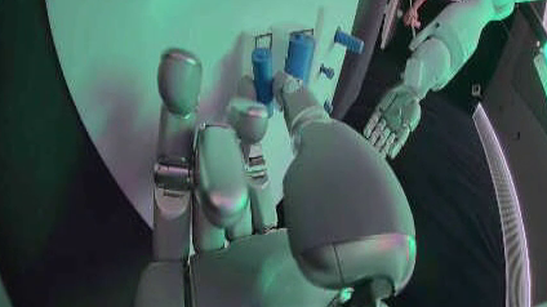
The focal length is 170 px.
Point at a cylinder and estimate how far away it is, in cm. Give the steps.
Position in the image: (299, 54)
Edge pixels: (287, 53), (313, 58)
Size in pixels = √((313 - 287)² + (58 - 53)²) = 26 px
Actual size ≈ 2.4 cm
Distance from the camera = focal length · actual size / size in pixels = 170 · 2.4 / 26 = 15.7 cm
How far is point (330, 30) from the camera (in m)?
0.234
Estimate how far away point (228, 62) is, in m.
0.124
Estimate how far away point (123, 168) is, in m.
0.084
